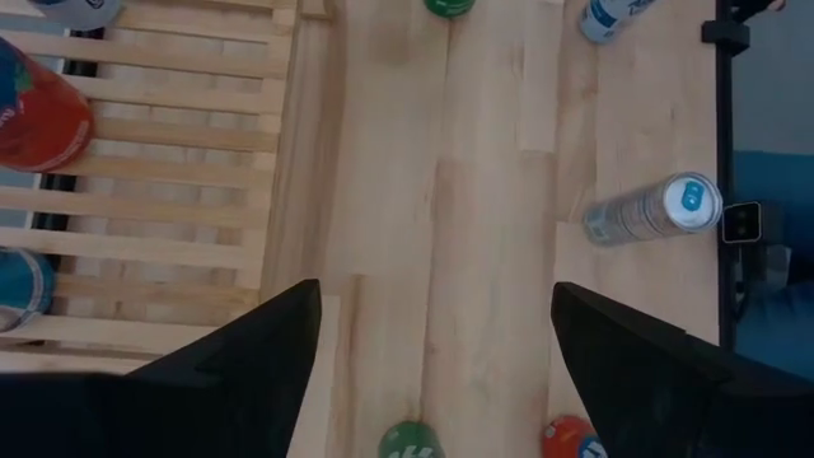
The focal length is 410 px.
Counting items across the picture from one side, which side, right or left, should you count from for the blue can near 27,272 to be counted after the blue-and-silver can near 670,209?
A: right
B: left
A: right
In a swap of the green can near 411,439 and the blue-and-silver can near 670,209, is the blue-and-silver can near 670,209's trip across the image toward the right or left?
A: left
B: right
A: left
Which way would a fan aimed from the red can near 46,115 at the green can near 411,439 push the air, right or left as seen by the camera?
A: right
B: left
A: right
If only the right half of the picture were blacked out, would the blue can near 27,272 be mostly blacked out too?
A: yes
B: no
B: no
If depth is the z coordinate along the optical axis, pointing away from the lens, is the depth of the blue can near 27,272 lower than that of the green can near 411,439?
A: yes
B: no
A: yes
